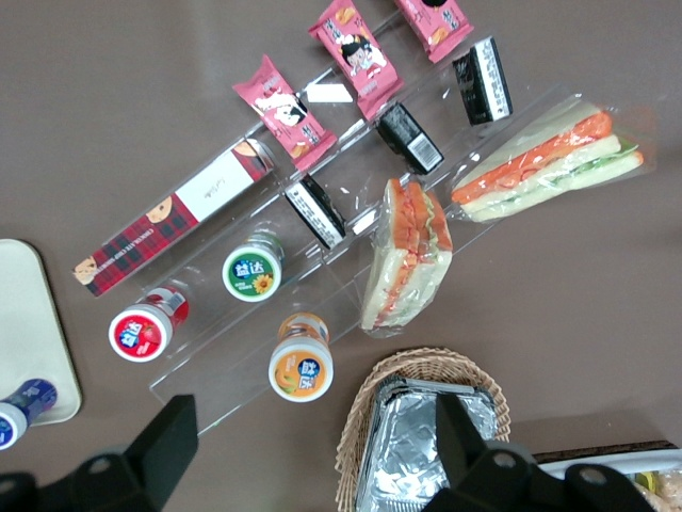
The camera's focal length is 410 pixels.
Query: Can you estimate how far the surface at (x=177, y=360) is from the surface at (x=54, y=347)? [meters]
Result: approx 0.168 meters
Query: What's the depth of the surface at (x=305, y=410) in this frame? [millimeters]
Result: Roughly 608 millimeters.
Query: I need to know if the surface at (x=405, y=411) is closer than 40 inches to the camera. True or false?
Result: true
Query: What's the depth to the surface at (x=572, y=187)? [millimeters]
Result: 334 millimeters from the camera.
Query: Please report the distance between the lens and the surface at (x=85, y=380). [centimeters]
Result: Looks like 57.9 centimeters.
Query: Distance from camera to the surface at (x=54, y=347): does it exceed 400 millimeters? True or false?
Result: true
